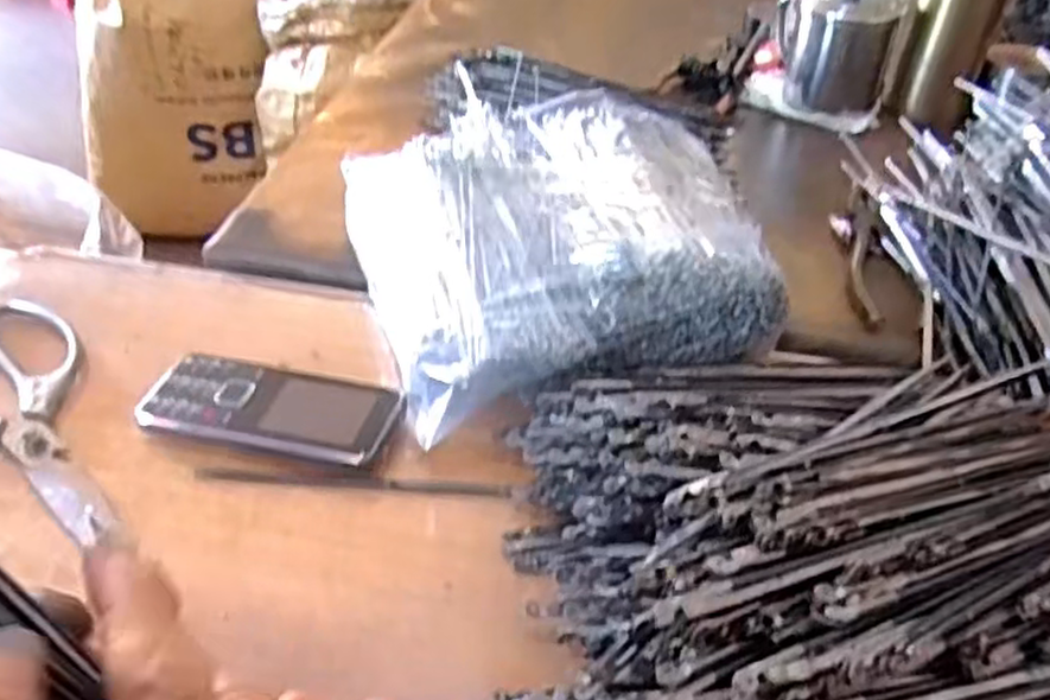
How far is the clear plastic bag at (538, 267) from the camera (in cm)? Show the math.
Edges: (372, 308), (743, 202)
Actual size across the view ≈ 22.9 cm
Size in the image = √((743 − 372)² + (308 − 202)²) = 386 px
Focal length ≈ 870 px
Depth = focal length × actual size / size in the image = 870 × 22.9 / 386 = 51.6 cm
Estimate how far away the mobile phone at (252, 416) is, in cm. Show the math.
Edges: (152, 386), (392, 432)
Actual size across the view ≈ 12.2 cm
Size in the image = √((392 − 152)² + (432 − 386)²) = 244 px
Depth = focal length × actual size / size in the image = 870 × 12.2 / 244 = 43.5 cm
